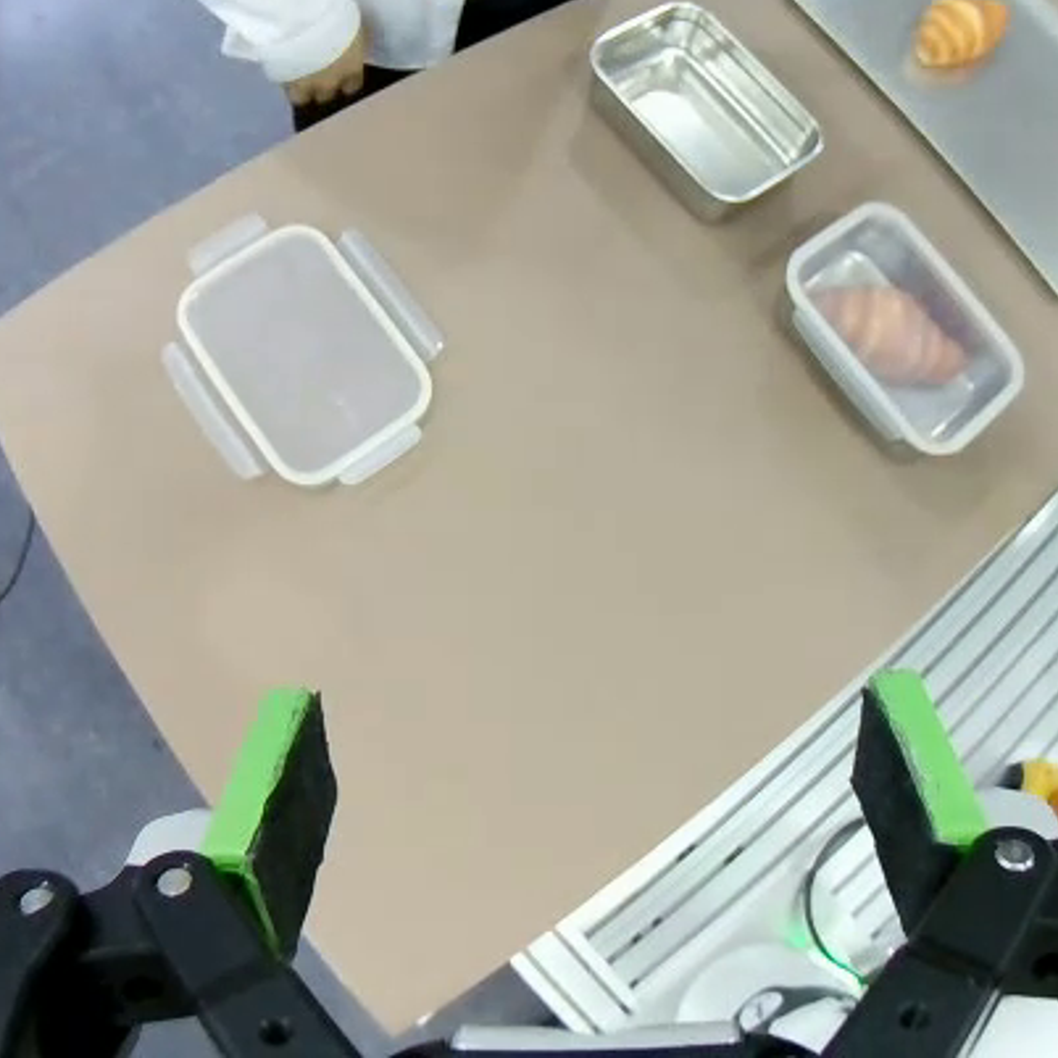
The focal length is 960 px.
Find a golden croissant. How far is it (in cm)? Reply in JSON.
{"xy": [890, 332], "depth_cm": 74.4}
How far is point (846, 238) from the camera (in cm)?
72.8
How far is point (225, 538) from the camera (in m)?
0.62
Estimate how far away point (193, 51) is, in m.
1.73
